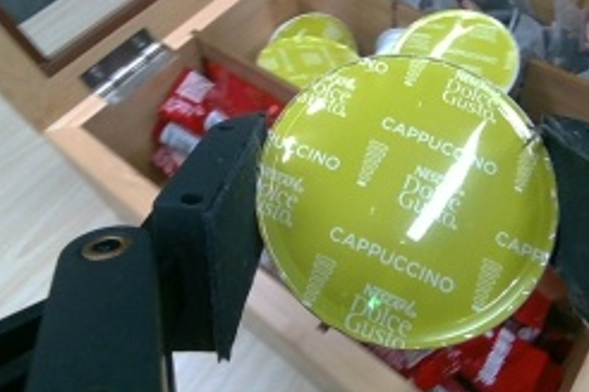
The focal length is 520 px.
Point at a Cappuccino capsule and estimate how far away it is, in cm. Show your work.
Location: (403, 199)
Opposite edges: (258, 203), (556, 203)
Size in the image = 556 − 258 = 298 px
Real size ≈ 4.5 cm
Depth = focal length × real size / size in the image = 520 × 4.5 / 298 = 7.9 cm
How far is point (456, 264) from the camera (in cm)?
7.5
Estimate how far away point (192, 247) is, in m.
0.068
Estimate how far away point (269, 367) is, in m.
0.223
